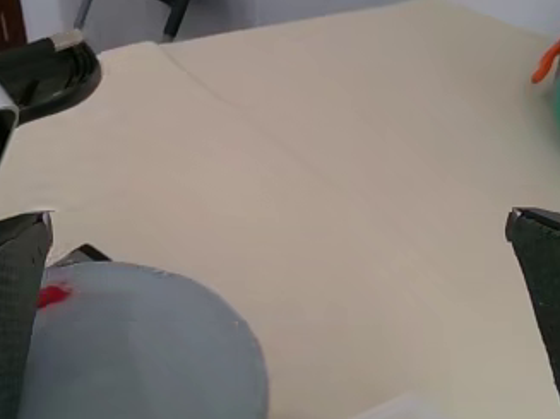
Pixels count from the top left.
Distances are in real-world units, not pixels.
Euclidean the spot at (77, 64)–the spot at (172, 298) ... 0.07 m.
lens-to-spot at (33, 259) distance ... 0.09 m.
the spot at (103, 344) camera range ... 0.10 m.
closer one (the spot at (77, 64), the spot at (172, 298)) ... The spot at (172, 298).
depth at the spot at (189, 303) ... 0.11 m.
